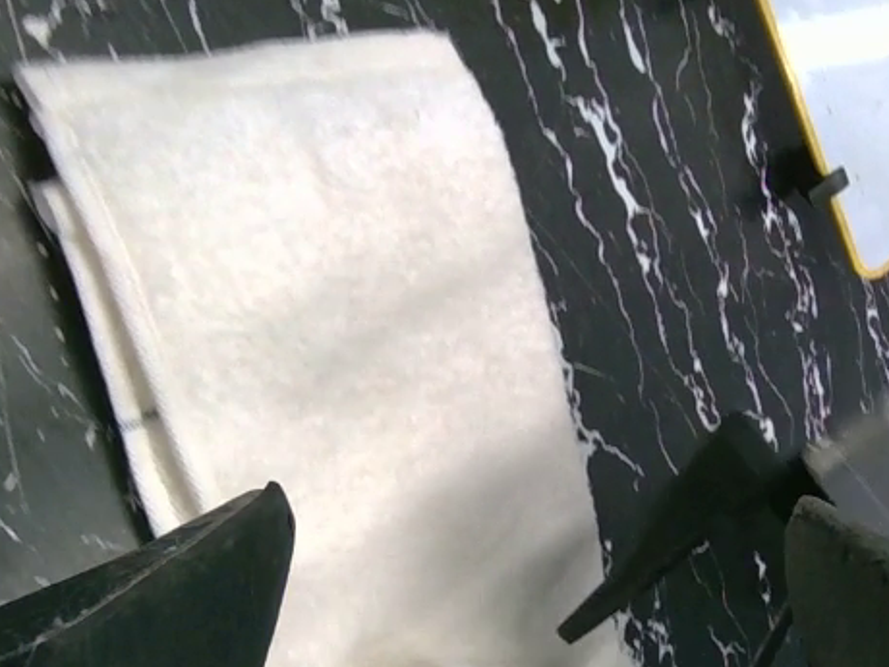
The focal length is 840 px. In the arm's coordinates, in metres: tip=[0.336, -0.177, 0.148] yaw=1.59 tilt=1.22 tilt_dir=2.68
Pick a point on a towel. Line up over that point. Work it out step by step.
Towel: at (283, 209)
Spot straight below the gripper: (169, 506)
Gap right in the picture ≈ 0.023 m
Gap up in the picture ≈ 0.089 m
Picture right, in the arm's axes = (cos(yaw), sin(yaw)) = (cos(1.59), sin(1.59)) = (-0.019, 1.000)
Picture up, in the arm's axes = (-sin(yaw), cos(yaw)) = (-1.000, -0.019)
Move = gap right · picture right + gap up · picture up = 0.023 · (-0.019, 1.000) + 0.089 · (-1.000, -0.019) = (-0.089, 0.021) m
Goal = tip + move = (0.336, -0.177) + (-0.089, 0.021) = (0.247, -0.156) m
Length of the move = √((-0.089)² + 0.021²) = 0.091 m
Lined up before moving (within 0.02 m)? 0.091 ≥ 0.02, so no
